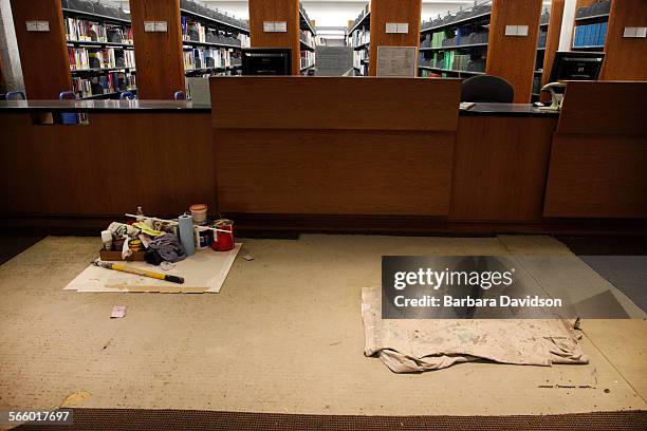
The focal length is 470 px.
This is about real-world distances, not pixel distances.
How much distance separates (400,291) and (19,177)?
8.98ft

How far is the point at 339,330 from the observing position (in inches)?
82.6

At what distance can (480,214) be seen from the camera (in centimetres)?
323

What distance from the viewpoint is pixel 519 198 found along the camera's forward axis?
319cm

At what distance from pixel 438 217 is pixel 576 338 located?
137cm

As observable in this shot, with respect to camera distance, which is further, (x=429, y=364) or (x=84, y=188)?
(x=84, y=188)

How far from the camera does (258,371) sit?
5.93 ft

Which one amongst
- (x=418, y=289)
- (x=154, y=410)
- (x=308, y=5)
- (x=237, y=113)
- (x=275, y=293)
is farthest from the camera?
(x=308, y=5)

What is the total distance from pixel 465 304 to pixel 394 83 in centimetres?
144

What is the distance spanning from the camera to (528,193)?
318 cm

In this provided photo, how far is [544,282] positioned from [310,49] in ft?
33.8

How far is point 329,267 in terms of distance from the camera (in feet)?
9.00

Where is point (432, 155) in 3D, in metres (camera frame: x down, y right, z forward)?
(-0.39, 0.71, 3.05)

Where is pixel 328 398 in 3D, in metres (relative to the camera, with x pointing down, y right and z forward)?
(0.65, 0.02, 1.66)

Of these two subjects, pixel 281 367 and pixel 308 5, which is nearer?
pixel 281 367

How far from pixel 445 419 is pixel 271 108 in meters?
2.10

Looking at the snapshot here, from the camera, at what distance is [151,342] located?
1.99m

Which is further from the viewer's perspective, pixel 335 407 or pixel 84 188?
pixel 84 188

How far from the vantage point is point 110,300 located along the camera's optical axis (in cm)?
234

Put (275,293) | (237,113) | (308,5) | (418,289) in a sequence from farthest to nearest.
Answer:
1. (308,5)
2. (237,113)
3. (275,293)
4. (418,289)

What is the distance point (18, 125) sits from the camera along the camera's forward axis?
314cm

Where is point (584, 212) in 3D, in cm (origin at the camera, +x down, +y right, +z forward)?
(-2, 174, 314)

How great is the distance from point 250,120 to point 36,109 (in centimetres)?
142
